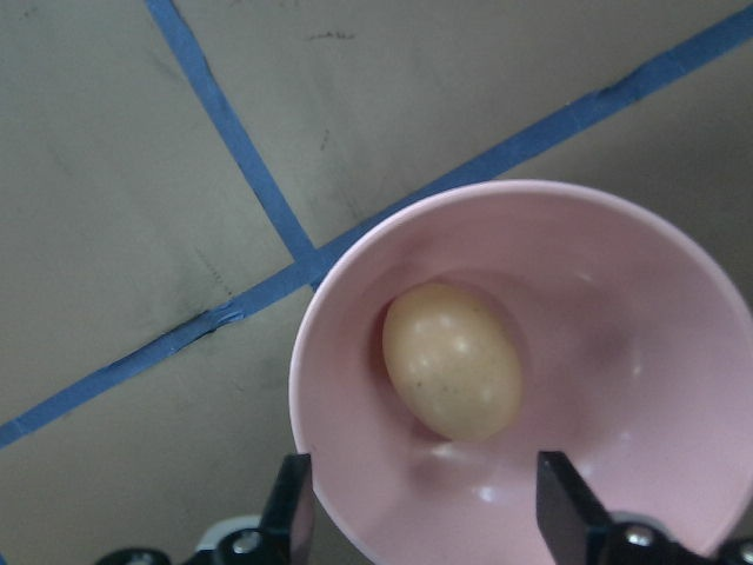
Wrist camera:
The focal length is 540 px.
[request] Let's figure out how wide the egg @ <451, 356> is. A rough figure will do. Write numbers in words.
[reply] Four centimetres
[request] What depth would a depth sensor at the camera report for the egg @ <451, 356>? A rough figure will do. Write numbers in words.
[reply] Eighteen centimetres
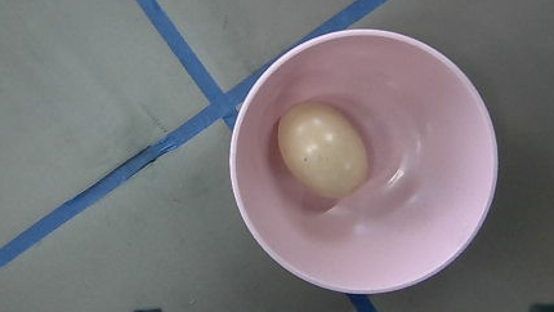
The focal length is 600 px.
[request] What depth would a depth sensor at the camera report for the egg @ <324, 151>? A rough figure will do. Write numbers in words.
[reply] Thirty-three centimetres
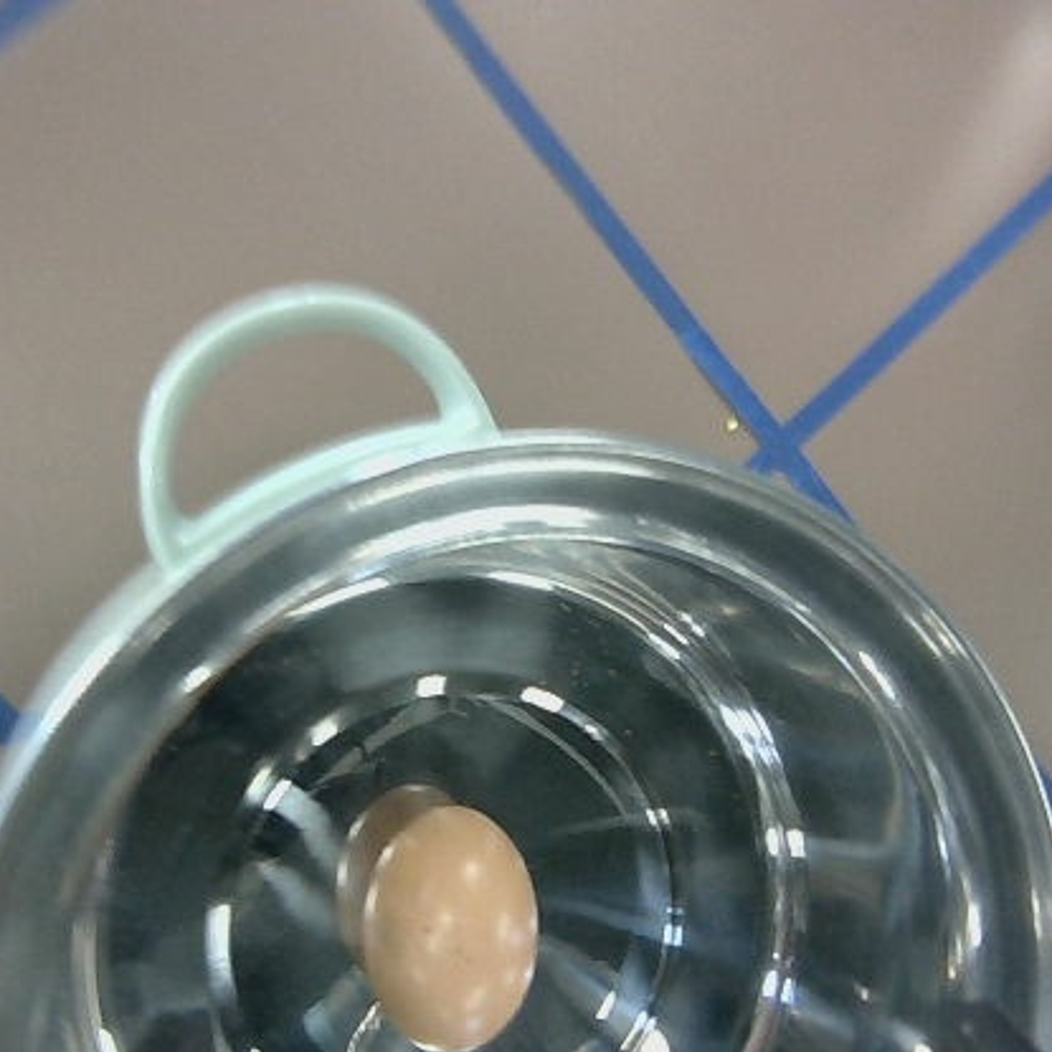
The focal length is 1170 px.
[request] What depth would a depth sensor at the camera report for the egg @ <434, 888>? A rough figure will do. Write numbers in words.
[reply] Twenty-seven centimetres
